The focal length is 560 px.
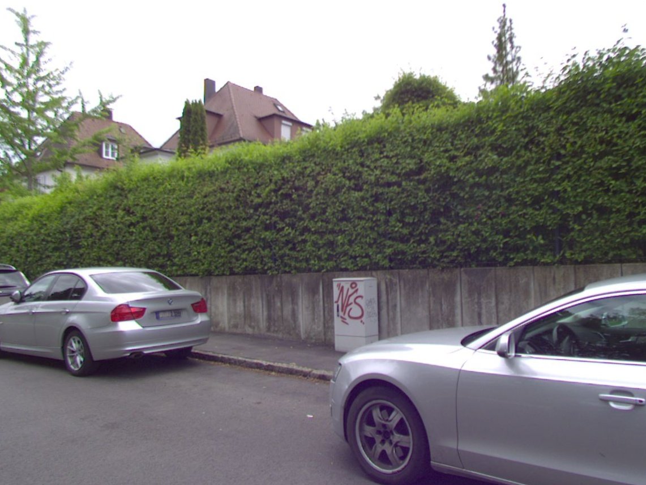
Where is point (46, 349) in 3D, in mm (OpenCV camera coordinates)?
(-3835, 1453, 7976)

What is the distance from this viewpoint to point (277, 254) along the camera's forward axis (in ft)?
32.4

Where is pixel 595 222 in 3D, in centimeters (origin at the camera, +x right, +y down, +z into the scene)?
(313, -22, 637)

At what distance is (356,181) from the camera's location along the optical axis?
8.81 meters

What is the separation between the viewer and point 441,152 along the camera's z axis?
7.91 m

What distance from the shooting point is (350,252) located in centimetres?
874

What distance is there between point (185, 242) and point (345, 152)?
13.9 feet

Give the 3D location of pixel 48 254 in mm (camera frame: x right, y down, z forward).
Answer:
(-7439, 310, 15641)

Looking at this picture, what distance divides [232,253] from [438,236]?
4651 millimetres

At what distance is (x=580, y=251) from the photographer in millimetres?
6496

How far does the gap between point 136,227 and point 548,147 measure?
885cm

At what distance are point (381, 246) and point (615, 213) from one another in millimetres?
3307

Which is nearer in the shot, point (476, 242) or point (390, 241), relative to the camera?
point (476, 242)

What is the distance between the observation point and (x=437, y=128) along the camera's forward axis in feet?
26.8

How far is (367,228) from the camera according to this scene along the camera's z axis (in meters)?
8.83

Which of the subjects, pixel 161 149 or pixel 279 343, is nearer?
pixel 279 343

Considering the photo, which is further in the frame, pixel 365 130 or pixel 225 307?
pixel 225 307

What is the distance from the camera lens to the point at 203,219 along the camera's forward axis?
11.5 metres

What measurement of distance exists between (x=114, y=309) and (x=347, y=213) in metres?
3.71

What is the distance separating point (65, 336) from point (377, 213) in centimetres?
470

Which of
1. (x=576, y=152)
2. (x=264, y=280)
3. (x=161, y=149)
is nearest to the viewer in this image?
(x=576, y=152)

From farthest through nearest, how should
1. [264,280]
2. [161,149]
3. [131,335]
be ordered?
[161,149], [264,280], [131,335]

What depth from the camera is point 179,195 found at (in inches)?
470
